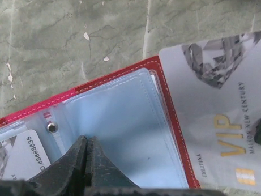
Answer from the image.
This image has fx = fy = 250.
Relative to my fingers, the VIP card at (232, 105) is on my right.
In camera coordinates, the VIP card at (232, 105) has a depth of 0.107 m.
